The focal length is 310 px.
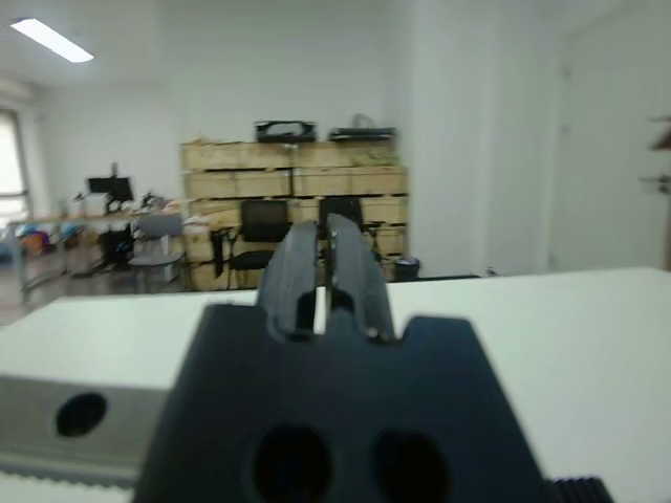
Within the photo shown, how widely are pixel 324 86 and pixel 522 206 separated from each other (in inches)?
83.39

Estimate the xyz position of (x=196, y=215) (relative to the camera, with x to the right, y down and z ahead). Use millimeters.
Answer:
(-1086, -336, 2716)

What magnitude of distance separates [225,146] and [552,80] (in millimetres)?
2712

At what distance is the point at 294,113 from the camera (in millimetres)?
3057

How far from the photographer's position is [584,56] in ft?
7.00

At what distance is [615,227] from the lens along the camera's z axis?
6.566 feet

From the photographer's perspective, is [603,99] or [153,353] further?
[603,99]

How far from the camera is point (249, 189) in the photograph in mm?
2697

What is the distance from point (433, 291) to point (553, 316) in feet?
0.68

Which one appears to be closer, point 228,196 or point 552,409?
point 552,409

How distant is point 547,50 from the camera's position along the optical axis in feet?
7.87

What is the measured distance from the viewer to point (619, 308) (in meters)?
0.53

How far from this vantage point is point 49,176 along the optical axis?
338.8 centimetres

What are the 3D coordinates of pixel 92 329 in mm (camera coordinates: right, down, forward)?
(-383, 128, 518)

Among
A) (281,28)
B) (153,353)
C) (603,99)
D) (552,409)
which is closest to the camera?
(552,409)

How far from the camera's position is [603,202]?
6.843 feet

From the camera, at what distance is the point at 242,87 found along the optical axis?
301.4 centimetres

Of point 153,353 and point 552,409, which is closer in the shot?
point 552,409

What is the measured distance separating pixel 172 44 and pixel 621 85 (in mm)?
3629

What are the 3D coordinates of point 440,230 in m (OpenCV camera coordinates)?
(1.036, -0.202, 2.651)

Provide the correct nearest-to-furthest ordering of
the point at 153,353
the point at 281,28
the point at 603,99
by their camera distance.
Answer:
1. the point at 153,353
2. the point at 603,99
3. the point at 281,28

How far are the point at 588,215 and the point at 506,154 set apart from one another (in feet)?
2.47

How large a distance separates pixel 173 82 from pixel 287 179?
1567 millimetres
